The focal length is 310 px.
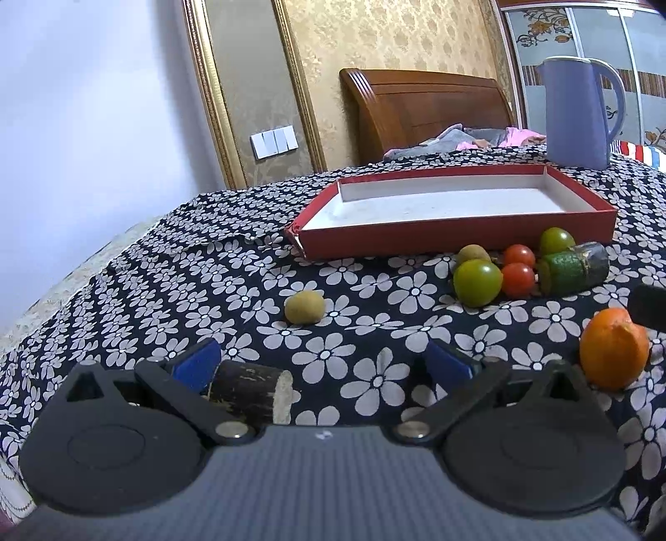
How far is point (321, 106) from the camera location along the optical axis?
1173 millimetres

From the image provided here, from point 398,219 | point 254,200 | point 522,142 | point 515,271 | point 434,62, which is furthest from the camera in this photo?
point 434,62

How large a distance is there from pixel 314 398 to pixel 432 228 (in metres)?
0.16

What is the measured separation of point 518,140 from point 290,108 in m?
1.31

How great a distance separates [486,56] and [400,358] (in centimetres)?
295.1

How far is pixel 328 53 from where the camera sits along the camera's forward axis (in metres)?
1.13

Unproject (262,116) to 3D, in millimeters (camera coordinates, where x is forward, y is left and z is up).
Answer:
(995, 220, 528)

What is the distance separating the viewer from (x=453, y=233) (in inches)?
9.42

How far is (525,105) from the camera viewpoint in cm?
256.2

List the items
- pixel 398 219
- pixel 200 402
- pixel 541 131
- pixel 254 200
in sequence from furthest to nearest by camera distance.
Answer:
pixel 541 131 > pixel 254 200 > pixel 398 219 > pixel 200 402

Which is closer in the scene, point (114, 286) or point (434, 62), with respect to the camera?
point (114, 286)

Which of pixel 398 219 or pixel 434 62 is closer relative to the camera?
pixel 398 219

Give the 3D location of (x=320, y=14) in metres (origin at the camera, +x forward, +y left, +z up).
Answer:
(1.053, 0.015, 1.120)

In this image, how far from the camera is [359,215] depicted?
1.268 ft

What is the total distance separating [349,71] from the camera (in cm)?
116.1

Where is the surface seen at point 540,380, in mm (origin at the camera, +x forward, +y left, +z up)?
(65, -59, -31)

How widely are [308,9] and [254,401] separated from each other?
147.1cm

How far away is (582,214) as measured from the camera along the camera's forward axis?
0.20m

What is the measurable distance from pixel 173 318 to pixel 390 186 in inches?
12.72

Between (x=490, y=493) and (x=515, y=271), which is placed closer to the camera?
(x=490, y=493)

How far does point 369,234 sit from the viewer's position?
0.848 ft

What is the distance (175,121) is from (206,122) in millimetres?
123

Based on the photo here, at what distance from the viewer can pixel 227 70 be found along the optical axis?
0.87 m
